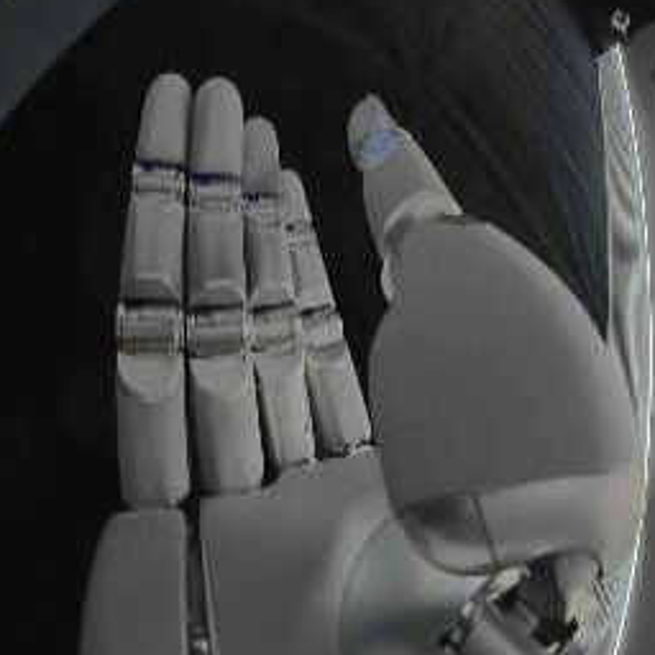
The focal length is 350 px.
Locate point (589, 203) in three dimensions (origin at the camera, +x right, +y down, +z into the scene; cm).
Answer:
(121.1, -42.4, 124.4)

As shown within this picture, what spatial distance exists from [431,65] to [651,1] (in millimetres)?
2667

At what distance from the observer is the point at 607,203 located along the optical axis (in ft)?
4.579

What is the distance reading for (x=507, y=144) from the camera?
969 millimetres

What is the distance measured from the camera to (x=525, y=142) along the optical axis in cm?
102.7

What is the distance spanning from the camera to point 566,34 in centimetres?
156.5

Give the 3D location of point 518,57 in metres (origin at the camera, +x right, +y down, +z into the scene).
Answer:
(0.803, -0.906, 1.116)

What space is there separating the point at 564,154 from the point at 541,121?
18.6 centimetres

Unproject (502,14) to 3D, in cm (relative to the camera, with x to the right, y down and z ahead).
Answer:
(76.3, -110.1, 111.8)

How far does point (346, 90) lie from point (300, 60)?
11.8 cm

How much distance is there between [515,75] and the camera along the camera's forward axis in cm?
107.4

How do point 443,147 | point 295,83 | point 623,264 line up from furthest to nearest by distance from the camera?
point 623,264 > point 443,147 > point 295,83

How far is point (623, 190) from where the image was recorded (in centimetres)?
135.0

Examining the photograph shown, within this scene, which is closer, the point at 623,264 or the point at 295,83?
the point at 295,83

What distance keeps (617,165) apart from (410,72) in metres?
1.601

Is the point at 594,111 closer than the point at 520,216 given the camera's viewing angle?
No

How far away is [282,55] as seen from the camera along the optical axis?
613 millimetres

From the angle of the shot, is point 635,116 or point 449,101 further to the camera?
point 635,116

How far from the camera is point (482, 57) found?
97.2 cm

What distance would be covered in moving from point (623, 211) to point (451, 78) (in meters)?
1.246

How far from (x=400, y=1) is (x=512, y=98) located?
21.61 inches

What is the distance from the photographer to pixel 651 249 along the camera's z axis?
1140mm

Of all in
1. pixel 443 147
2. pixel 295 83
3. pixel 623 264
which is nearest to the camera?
pixel 295 83
